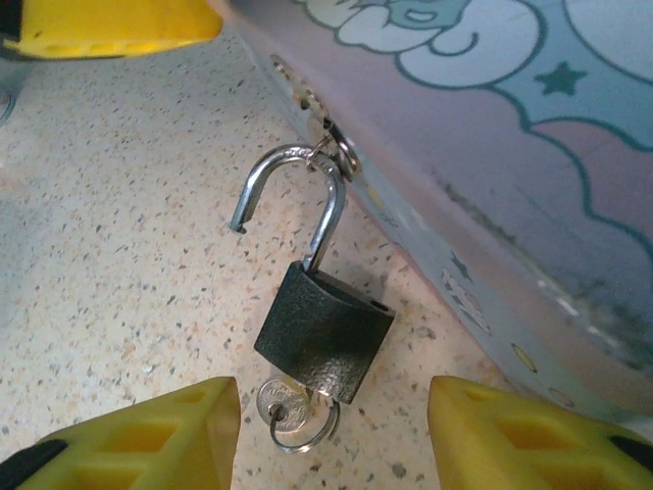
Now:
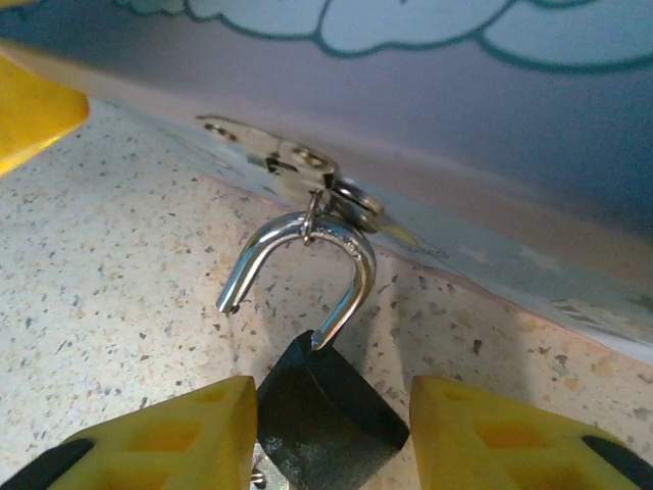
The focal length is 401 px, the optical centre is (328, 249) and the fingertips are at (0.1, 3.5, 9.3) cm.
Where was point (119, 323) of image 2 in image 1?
[170, 239]
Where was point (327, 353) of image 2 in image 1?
[316, 272]
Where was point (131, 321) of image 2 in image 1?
[179, 239]
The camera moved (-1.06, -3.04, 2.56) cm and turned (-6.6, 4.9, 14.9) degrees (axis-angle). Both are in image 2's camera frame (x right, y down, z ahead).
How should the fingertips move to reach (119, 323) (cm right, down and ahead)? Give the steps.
Same point in image 1: (170, 239)
Lens distortion: small
Without the rotation = (170, 239) rotated by (6.6, -4.9, -14.9) degrees = (125, 239)
Parallax in y = 239 - 323 = -84 px
Pixels from centre = 239 - 249 = -10 px
Depth = (focal length * move down - pixels from centre * move ahead) / parallax = (401 * (-3.04) - (-10) * 2.56) / (-84) = (-1219.04 - (-25.6)) / (-84) = -1193.44 / (-84) = 14.2 cm
Right of the camera = (x - centre x) * depth / focal length = (119 - 328) * 14.2 / 401 = -7.4 cm
Down from the camera = (y - centre y) * depth / focal length = (323 - 249) * 14.2 / 401 = 2.6 cm
From the fingertips = (right, down, depth) - fingertips = (-7.4, 2.6, 14.2) - (0.1, 3.5, 9.3) = (-7.5, -0.9, 4.9) cm
Between the fingers? no
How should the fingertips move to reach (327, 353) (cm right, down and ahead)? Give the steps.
Same point in image 1: (316, 272)
Lens distortion: small
Without the rotation = (316, 272) rotated by (6.6, -4.9, -14.9) degrees = (282, 233)
Parallax in y = 233 - 353 = -120 px
Pixels from centre = 233 - 249 = -16 px
Depth = (focal length * move down - pixels from centre * move ahead) / parallax = (401 * (-3.04) - (-16) * 2.56) / (-120) = (-1219.04 - (-40.96)) / (-120) = -1178.08 / (-120) = 9.8 cm
Right of the camera = (x - centre x) * depth / focal length = (327 - 328) * 9.8 / 401 = 0.0 cm
Down from the camera = (y - centre y) * depth / focal length = (353 - 249) * 9.8 / 401 = 2.5 cm
From the fingertips = (right, down, depth) - fingertips = (0.0, 2.5, 9.8) - (0.1, 3.5, 9.3) = (-0.1, -1.0, 0.5) cm
Between the fingers? maybe
